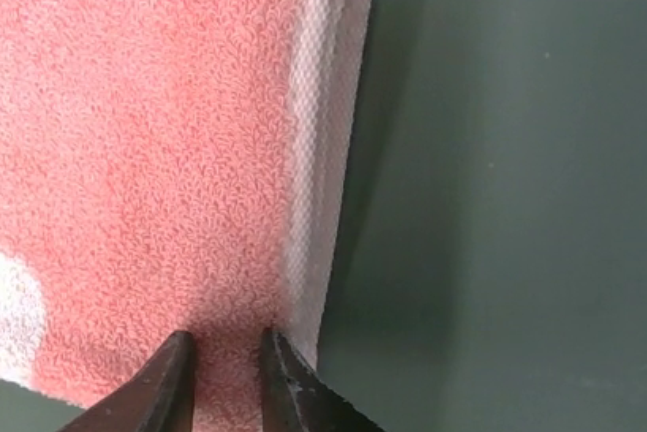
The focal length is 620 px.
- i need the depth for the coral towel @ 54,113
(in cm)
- about 14.8cm
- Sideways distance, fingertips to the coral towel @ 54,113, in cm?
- left by 4.1cm
